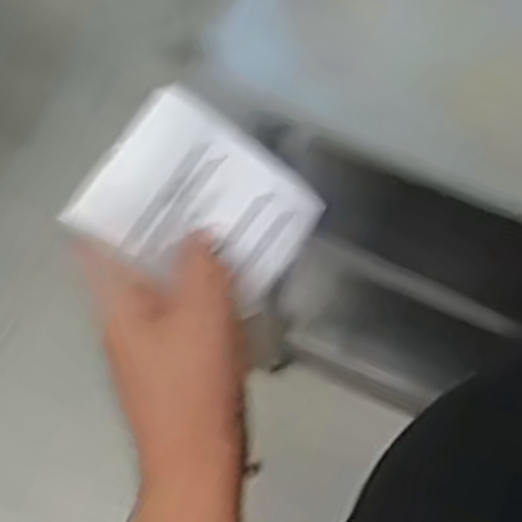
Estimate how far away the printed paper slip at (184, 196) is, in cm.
45.5
